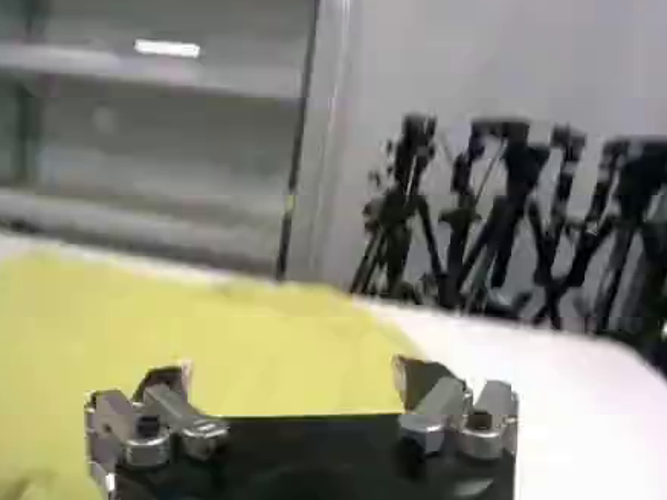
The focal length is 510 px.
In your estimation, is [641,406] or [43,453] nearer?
[43,453]

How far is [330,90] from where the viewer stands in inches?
39.36

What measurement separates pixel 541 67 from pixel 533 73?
0.082ft

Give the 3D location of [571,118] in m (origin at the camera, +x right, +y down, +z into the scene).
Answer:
(0.704, -0.391, 1.588)

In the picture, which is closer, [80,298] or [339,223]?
[80,298]

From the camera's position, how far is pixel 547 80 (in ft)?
5.162

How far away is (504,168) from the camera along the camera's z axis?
4.022 ft

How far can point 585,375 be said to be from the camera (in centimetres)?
42.2

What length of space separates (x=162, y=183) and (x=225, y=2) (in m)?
0.447

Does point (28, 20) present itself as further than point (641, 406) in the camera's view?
Yes

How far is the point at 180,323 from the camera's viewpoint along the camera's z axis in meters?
0.418

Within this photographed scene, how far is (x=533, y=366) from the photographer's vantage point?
42.8 cm

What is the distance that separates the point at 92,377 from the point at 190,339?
0.278 feet

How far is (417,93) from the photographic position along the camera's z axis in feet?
5.237

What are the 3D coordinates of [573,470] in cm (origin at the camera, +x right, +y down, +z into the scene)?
(14.2, 13.2, 31.0)

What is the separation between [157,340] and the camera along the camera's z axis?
385 millimetres

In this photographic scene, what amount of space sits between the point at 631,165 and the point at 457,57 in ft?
1.942
